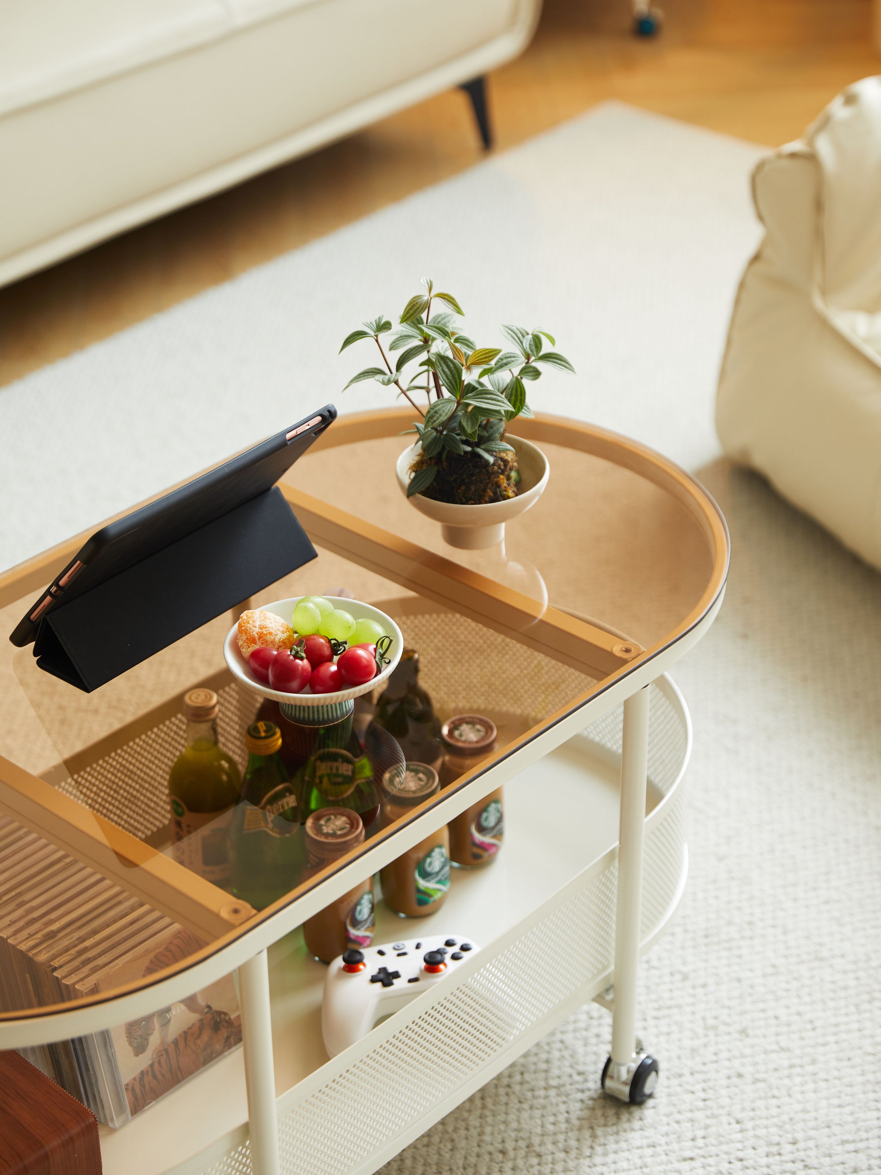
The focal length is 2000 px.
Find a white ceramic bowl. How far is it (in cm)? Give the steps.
Pixel: (308, 695)
Edge pixels: (230, 669), (402, 640)
Size in the image = √((402 - 230)² + (669 - 640)²) = 174 px
True size ≈ 13.5 cm
Distance = focal length × true size / size in the image = 2000 × 13.5 / 174 = 155.2 cm
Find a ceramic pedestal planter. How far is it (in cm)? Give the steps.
Pixel: (481, 516)
Edge pixels: (422, 512), (546, 483)
Size in the image = √((546 - 422)² + (512 - 483)²) = 127 px
True size ≈ 10.9 cm
Distance = focal length × true size / size in the image = 2000 × 10.9 / 127 = 171.7 cm
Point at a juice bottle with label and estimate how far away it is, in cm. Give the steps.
Pixel: (203, 791)
Edge pixels: (201, 690), (208, 880)
Size in the image = √((208 - 201)² + (880 - 690)²) = 190 px
True size ≈ 14.1 cm
Distance = focal length × true size / size in the image = 2000 × 14.1 / 190 = 148.4 cm
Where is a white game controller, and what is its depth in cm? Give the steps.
Pixel: (383, 982)
Edge pixels: (321, 1021), (462, 935)
Size in the image = √((462 - 321)² + (1021 - 935)²) = 165 px
True size ≈ 13.1 cm
Distance = focal length × true size / size in the image = 2000 × 13.1 / 165 = 158.8 cm
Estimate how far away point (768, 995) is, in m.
1.863
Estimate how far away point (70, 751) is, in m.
1.531
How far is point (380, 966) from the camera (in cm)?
159.4
